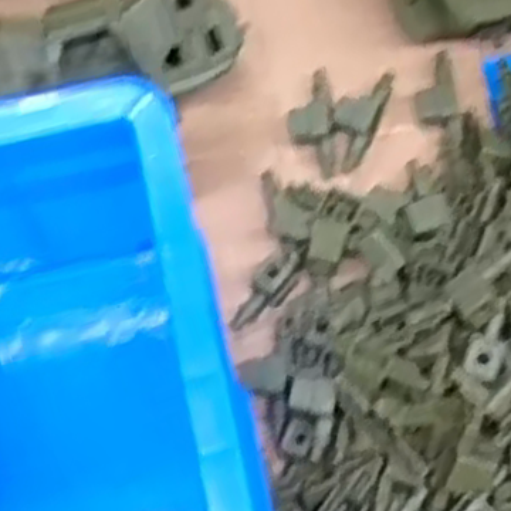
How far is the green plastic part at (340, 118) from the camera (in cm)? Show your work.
Edge pixels: (324, 70), (324, 178)
Actual size: about 6.5 cm
Size in the image = 178 - 70 = 108 px
Focal length: about 1020 px
Distance from the camera = focal length * actual size / size in the image = 1020 * 6.5 / 108 = 61.4 cm
